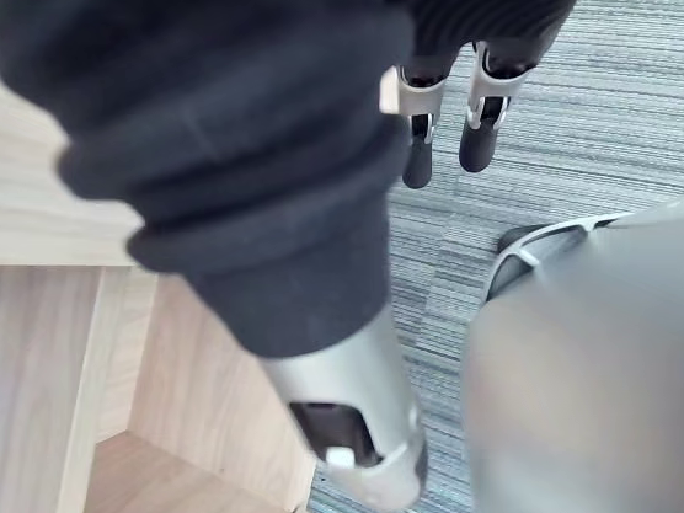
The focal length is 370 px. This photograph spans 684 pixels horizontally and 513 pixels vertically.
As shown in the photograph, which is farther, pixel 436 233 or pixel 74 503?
pixel 436 233

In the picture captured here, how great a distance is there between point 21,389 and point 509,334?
272 millimetres

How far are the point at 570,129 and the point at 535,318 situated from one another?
0.511 metres

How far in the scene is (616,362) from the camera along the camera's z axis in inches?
4.19

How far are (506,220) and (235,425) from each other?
0.548 metres

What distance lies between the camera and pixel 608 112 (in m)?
0.516

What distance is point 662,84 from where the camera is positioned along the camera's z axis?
49.4 cm

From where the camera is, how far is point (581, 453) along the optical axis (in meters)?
0.099

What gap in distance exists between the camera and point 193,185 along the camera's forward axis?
42 mm

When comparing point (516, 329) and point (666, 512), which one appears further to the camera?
point (516, 329)

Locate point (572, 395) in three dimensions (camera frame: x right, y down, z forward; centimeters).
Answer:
(7.0, 4.2, 11.1)

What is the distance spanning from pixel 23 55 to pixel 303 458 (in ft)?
2.157

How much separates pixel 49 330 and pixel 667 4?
773 millimetres

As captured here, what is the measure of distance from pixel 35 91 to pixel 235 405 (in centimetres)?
66.0

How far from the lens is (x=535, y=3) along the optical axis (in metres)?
0.074

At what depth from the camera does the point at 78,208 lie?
17.6 cm

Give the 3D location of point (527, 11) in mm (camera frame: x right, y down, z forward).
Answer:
(38, -50, 76)

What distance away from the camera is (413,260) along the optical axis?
0.606 meters

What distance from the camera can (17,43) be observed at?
0.038 metres

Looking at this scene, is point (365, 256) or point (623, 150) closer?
point (365, 256)

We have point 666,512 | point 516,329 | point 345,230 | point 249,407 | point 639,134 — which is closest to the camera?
point 345,230

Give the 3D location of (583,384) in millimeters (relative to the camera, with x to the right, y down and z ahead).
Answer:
(74, 39, 110)

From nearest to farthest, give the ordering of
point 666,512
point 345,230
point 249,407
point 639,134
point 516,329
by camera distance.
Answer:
1. point 345,230
2. point 666,512
3. point 516,329
4. point 639,134
5. point 249,407
